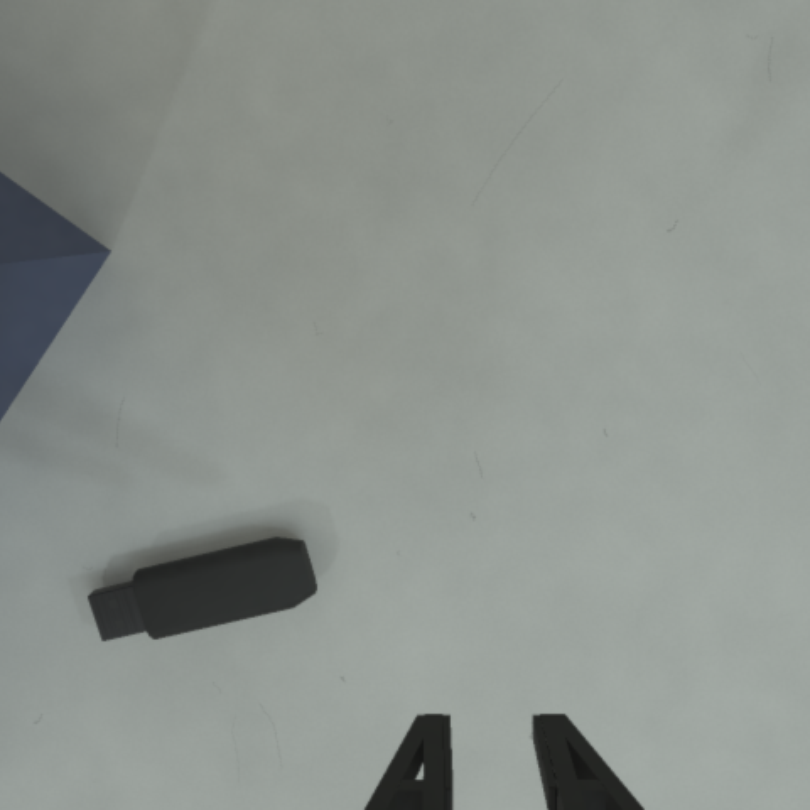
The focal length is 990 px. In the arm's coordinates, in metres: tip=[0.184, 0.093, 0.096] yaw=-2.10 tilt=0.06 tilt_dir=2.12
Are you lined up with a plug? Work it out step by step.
Plug: at (206, 589)
Going straight down, the gripper lands at: (482, 584)
Offset right in the picture ≈ -0.065 m
Offset up in the picture ≈ 0.002 m
Picture right, in the arm's axes = (cos(yaw), sin(yaw)) = (cos(-2.10), sin(-2.10)) = (-0.505, -0.863)
Picture up, in the arm's axes = (-sin(yaw), cos(yaw)) = (0.863, -0.505)
Move = offset right × picture right + offset up × picture up = -0.065 × (-0.505, -0.863) + 0.002 × (0.863, -0.505) = (0.035, 0.055) m
New position = tip + move = (0.184, 0.093) + (0.035, 0.055) = (0.219, 0.148) m
Length of the move = √(0.035² + 0.055²) = 0.065 m
Lined up (within 0.02 m)? 0.065 ≥ 0.02, so no
